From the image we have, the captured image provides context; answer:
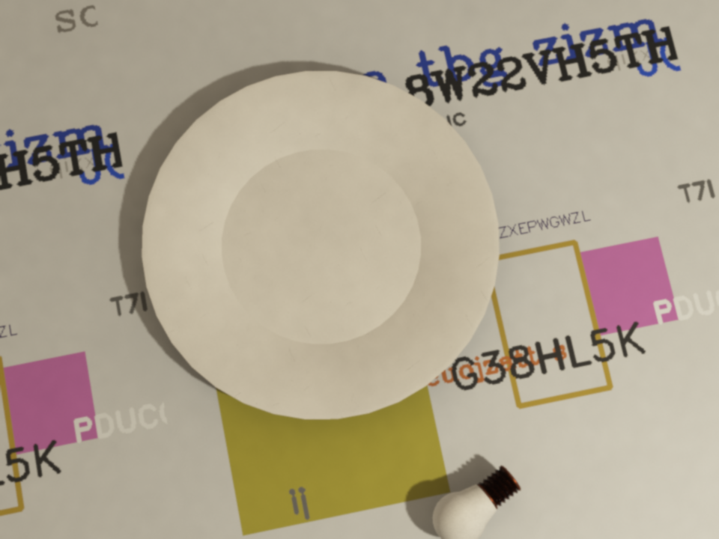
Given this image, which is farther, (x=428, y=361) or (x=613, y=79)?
(x=613, y=79)

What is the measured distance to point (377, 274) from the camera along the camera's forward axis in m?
0.676

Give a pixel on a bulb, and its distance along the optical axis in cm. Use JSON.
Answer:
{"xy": [473, 506], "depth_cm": 63.2}

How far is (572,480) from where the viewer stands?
2.162ft

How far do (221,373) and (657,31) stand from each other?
31.6 cm

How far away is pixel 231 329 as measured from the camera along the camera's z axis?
664 mm

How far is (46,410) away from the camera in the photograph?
2.178ft

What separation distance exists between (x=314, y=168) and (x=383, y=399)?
0.135 metres

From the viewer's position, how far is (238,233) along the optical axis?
26.77 inches

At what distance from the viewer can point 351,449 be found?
0.661 meters

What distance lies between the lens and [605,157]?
695 millimetres

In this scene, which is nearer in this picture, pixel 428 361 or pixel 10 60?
pixel 428 361

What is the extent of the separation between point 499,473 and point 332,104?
221 millimetres

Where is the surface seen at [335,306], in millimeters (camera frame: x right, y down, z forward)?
(-13, 20, 672)

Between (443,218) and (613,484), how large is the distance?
0.556 ft

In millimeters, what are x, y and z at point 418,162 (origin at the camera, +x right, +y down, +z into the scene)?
(33, -59, 682)

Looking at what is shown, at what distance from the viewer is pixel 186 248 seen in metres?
0.671
